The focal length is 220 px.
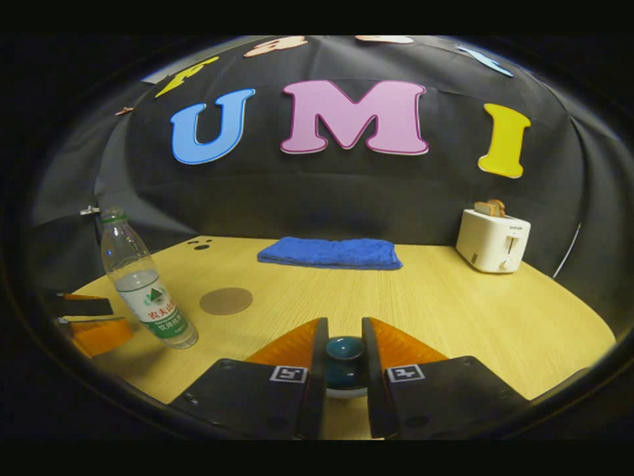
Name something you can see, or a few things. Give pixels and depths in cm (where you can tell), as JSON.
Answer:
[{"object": "teal teacup lid", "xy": [344, 373], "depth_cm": 9.1}, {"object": "folded blue towel", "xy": [329, 253], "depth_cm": 57.2}, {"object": "white toaster", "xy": [493, 241], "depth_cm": 38.3}, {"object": "bottle", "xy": [147, 284]}, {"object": "round brown coaster", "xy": [226, 301], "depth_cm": 37.0}]

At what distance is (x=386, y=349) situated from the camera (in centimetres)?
9.1

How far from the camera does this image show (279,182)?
64.8 cm

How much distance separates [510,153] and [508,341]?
0.62 meters

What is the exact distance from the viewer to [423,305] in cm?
32.3

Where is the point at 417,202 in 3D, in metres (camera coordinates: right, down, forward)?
(0.300, -0.123, 0.575)

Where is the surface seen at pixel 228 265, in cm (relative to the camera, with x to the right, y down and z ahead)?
(-24.7, 8.3, 54.3)

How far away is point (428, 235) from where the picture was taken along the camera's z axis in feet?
2.02

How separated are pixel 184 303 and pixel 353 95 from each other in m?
0.72

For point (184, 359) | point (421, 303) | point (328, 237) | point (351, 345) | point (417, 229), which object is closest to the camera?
point (351, 345)

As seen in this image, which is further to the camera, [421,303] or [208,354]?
[421,303]

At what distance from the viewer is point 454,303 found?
1.026 feet

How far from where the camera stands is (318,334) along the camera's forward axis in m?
0.12

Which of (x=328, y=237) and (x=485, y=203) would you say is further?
(x=328, y=237)

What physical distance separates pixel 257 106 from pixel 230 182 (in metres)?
0.31

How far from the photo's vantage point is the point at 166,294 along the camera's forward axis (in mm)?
214

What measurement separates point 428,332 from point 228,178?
75.5 centimetres

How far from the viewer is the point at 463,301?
312mm
